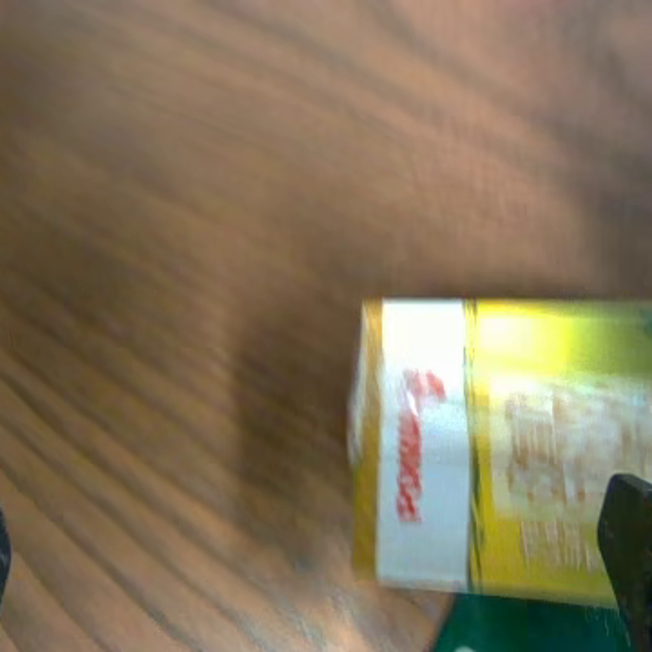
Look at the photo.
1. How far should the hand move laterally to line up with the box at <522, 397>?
right: 1.8 inches
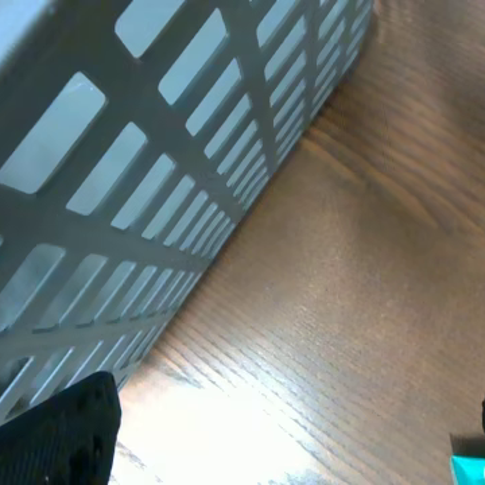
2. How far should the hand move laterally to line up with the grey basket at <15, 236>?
left: 2.5 inches
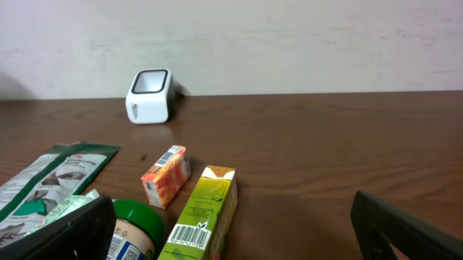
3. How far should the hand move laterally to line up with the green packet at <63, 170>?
left: 10.2 inches
